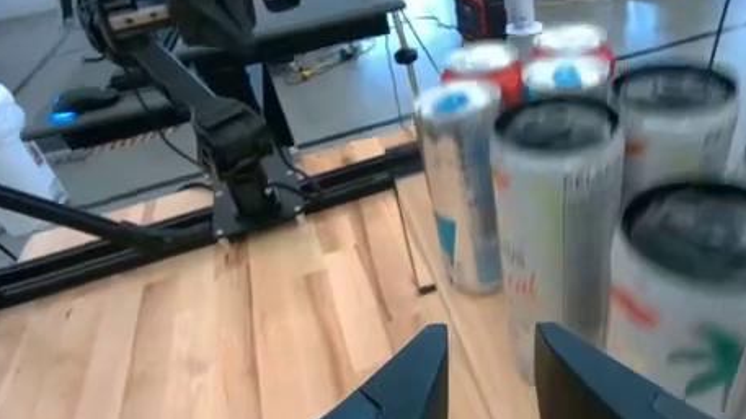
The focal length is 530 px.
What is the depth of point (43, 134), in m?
0.993
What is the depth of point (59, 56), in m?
3.933
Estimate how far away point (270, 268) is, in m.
0.672
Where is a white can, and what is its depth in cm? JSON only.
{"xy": [714, 243], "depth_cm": 16.0}
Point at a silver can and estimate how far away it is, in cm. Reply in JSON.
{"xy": [456, 108], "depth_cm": 29.8}
